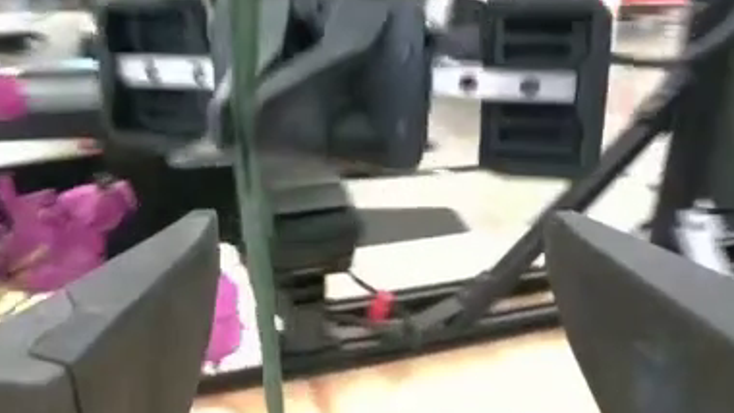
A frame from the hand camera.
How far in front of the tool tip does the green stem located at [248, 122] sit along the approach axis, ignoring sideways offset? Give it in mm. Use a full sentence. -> Projected onto the approach axis, the distance from the fingertips to the green stem located at [248, 122] comes to 47mm.
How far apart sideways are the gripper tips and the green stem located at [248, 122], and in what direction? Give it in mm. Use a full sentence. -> The left-right offset of the green stem located at [248, 122] with respect to the end effector is 30mm to the left.
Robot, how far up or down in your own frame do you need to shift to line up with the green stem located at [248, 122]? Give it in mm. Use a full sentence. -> In the tool frame, the up-or-down offset from the tool line to the green stem located at [248, 122] is 4mm up.
